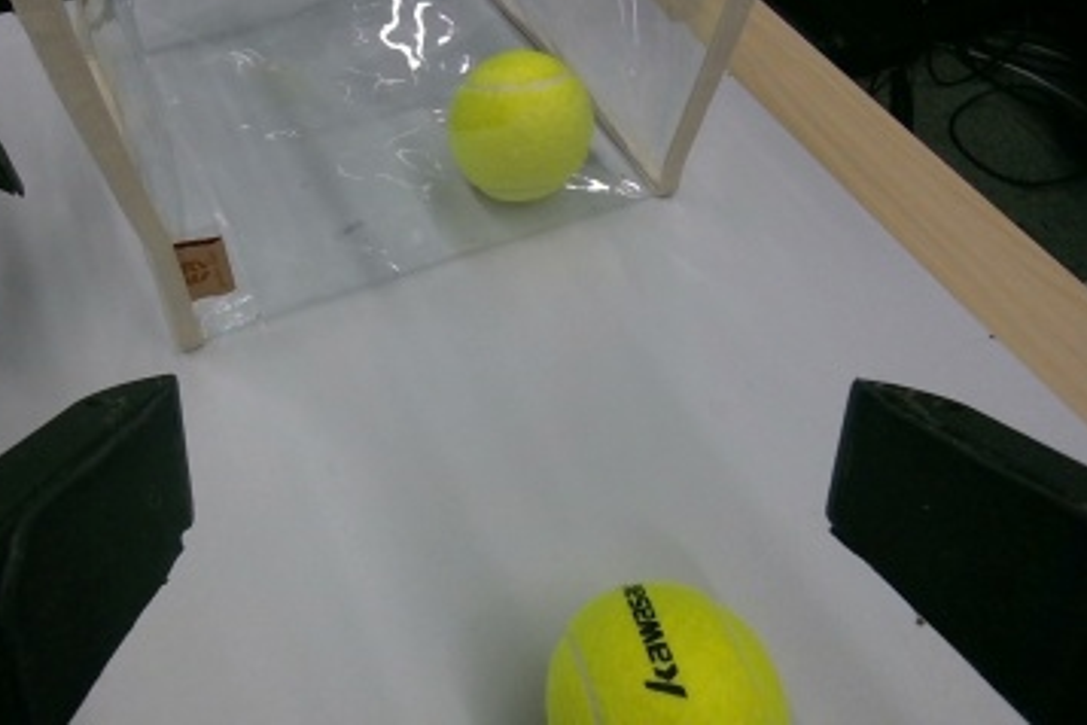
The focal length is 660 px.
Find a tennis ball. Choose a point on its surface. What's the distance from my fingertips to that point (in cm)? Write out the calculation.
Where the fingertips would meet: at (504, 396), depth ≈ 11.2 cm
Tennis ball: at (662, 662), depth ≈ 17.0 cm
Forward = object depth − fingertip depth = 17.0 − 11.2 = 5.8 cm
Right of the fingertips ≈ 4.5 cm
Down from the fingertips ≈ 7.2 cm
Distance = √(forward² + right² + down²) = √(5.8² + 4.5² + 7.2²) = 10.3 cm
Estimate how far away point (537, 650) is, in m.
0.228
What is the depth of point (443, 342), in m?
0.288
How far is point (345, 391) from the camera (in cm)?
27.4
